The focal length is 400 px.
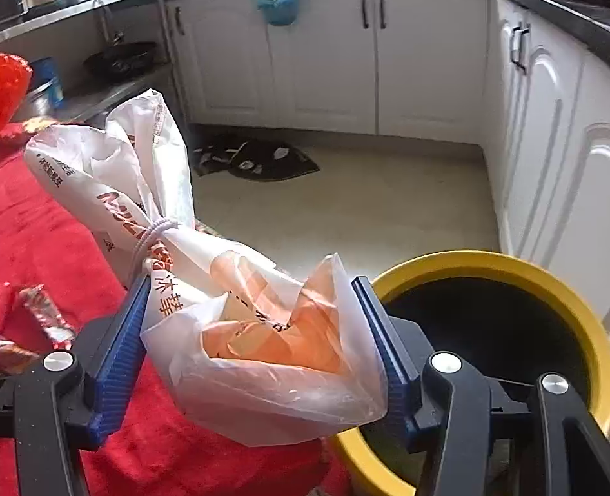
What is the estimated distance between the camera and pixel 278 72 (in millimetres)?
1432

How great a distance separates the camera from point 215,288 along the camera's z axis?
110 millimetres

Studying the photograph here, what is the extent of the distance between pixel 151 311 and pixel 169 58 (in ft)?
5.477

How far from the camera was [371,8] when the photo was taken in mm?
1168

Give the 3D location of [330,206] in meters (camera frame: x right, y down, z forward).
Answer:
(0.088, -0.140, 1.350)

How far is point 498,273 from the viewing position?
0.378 metres

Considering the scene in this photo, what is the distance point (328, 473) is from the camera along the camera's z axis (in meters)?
0.285

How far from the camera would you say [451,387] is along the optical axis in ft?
0.241

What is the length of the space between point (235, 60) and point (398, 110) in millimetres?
678

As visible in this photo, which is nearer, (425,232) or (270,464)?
(270,464)

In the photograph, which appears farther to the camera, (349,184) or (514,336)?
(349,184)

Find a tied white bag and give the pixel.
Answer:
(230, 311)

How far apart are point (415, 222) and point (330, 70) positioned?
2.120 feet

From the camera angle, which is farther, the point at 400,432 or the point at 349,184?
the point at 349,184

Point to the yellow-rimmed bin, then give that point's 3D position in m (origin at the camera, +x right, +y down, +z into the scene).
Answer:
(508, 319), at (0.223, 0.085, 0.389)

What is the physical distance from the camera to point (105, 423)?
0.067 m

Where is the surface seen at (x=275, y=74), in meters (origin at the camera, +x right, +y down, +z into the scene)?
(-0.106, -0.678, 1.445)

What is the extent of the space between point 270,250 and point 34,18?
1.024 m

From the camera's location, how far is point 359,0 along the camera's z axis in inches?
45.66
